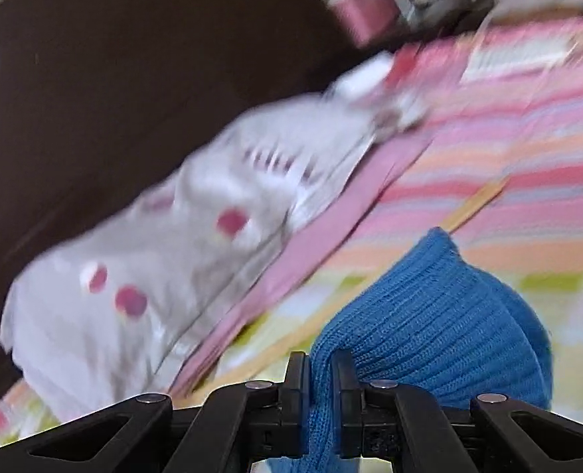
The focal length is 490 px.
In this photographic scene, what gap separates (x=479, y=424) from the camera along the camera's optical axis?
0.269ft

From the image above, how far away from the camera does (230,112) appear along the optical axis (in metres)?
1.065

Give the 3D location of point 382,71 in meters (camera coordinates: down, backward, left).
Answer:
(-0.385, -1.094, -0.207)

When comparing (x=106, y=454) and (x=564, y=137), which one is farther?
(x=564, y=137)

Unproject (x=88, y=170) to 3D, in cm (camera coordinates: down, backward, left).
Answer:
(-12.3, -86.9, 38.0)

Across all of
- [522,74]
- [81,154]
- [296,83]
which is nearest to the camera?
[522,74]

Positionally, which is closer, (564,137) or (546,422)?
(546,422)

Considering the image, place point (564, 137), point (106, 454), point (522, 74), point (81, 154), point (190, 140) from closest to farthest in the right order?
1. point (106, 454)
2. point (564, 137)
3. point (522, 74)
4. point (81, 154)
5. point (190, 140)

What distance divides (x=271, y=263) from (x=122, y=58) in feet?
1.939

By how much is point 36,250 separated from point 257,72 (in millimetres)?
635

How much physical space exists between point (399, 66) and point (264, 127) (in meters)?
0.486

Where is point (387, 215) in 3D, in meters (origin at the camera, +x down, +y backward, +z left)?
(-0.027, -0.644, -0.126)

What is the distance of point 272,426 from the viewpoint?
3.60 inches

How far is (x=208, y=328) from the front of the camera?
55.0cm

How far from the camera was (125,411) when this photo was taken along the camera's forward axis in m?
0.083

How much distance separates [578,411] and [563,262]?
0.166 meters

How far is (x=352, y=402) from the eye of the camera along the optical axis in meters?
0.098

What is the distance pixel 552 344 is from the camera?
0.324 meters

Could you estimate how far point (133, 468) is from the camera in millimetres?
70

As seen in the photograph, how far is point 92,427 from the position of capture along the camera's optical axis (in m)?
0.077

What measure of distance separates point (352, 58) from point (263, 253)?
0.861m

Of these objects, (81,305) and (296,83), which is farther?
(296,83)
